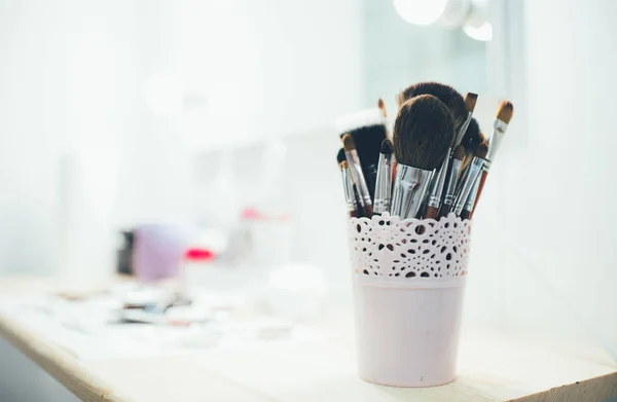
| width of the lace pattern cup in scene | 7.5 cm |
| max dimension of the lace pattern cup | 11.8 cm |
